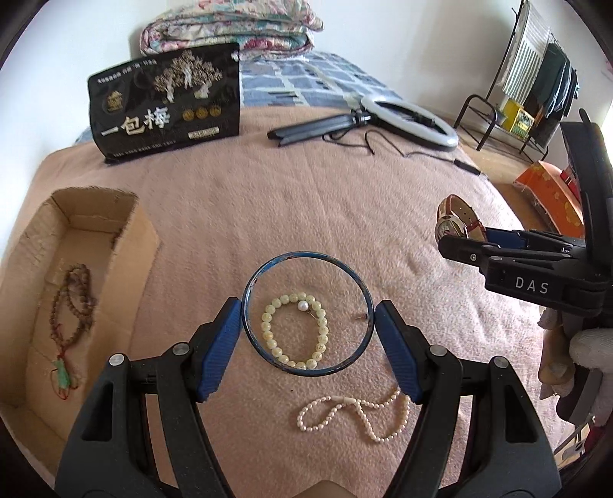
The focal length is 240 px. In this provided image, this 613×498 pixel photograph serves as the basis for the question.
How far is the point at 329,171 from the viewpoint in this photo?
302 millimetres

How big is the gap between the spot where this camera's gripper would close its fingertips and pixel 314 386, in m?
0.076

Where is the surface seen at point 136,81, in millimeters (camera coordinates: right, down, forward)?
(-232, -216, 199)

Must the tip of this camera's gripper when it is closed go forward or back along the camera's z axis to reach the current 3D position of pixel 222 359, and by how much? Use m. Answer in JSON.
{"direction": "back", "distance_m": 0.050}

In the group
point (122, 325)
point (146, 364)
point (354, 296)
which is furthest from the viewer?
point (354, 296)

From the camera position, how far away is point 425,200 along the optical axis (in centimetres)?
29.8

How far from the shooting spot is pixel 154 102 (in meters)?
0.232

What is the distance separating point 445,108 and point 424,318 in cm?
211.5

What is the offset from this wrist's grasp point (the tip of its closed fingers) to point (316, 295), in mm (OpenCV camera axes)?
(7, 12, 66)

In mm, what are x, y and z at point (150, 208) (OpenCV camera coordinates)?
(-180, -37, 225)

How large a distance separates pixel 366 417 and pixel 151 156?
0.406 meters

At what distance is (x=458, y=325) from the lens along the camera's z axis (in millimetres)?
192

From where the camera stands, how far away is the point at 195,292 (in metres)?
0.181

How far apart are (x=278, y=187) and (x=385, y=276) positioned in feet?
0.506

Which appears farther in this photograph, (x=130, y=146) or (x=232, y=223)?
(x=130, y=146)

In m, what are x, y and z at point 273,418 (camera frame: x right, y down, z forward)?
(-0.024, 0.127, 0.132)

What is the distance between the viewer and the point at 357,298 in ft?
0.657

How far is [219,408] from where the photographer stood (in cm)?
13.0

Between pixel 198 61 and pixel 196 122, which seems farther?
pixel 196 122

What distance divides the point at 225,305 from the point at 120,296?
101 mm

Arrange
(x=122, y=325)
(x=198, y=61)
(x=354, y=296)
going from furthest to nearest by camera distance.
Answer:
(x=198, y=61) → (x=354, y=296) → (x=122, y=325)

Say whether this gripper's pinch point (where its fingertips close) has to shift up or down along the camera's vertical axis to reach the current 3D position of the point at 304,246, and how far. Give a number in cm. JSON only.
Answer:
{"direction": "up", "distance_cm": 3.0}

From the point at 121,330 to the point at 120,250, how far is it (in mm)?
61

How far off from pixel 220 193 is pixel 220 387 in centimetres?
19.9

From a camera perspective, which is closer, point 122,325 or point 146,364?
point 146,364

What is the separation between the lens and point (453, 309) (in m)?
0.202

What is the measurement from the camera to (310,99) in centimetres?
48.7
